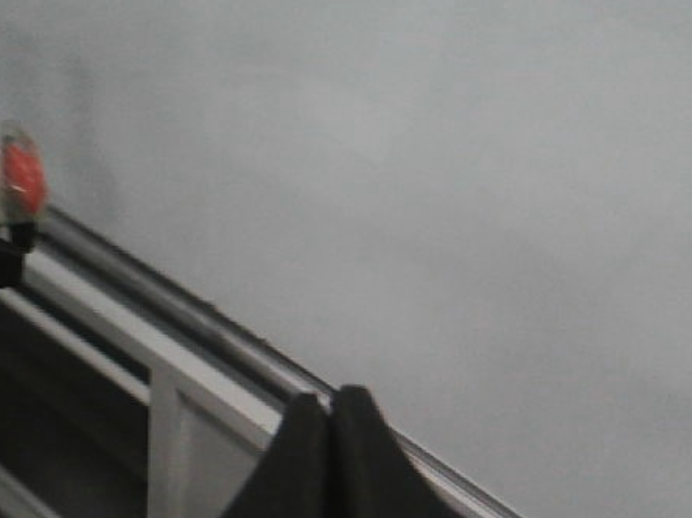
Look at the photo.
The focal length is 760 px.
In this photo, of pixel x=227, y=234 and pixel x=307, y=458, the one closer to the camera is pixel x=307, y=458.
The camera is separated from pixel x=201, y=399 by 417 mm.
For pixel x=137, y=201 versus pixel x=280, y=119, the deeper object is pixel x=137, y=201.
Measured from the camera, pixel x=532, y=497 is 316 mm away.
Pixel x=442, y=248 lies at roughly 280 mm from the camera.
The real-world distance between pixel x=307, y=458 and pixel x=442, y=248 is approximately 195 mm.
